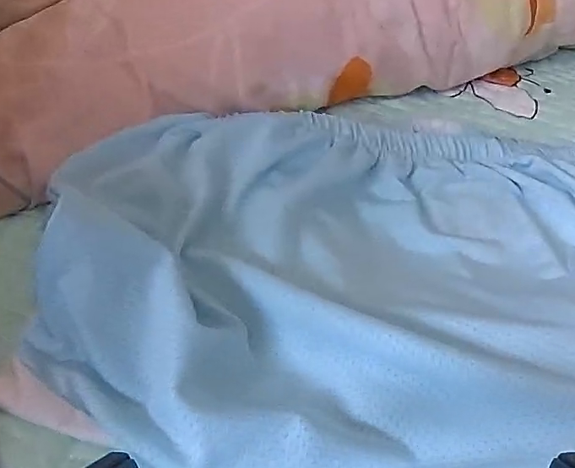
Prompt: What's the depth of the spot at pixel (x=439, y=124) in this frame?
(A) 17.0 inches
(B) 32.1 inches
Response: A

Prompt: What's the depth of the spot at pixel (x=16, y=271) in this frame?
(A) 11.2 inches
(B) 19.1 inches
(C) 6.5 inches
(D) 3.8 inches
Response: A

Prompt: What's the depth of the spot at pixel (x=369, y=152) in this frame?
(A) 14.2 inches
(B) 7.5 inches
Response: A

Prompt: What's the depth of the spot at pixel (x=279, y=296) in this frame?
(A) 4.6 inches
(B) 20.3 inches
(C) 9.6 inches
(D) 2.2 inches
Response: C

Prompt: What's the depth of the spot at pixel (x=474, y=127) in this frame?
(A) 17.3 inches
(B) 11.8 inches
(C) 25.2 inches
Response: A

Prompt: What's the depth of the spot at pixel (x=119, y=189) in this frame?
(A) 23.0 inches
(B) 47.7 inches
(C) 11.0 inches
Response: C

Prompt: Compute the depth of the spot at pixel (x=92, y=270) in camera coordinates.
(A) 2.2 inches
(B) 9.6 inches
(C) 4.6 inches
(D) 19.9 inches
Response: B

